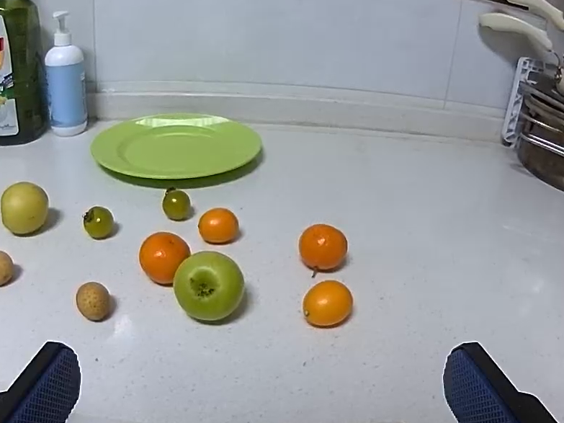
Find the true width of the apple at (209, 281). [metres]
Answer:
0.048 m
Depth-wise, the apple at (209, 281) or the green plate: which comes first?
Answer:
the apple
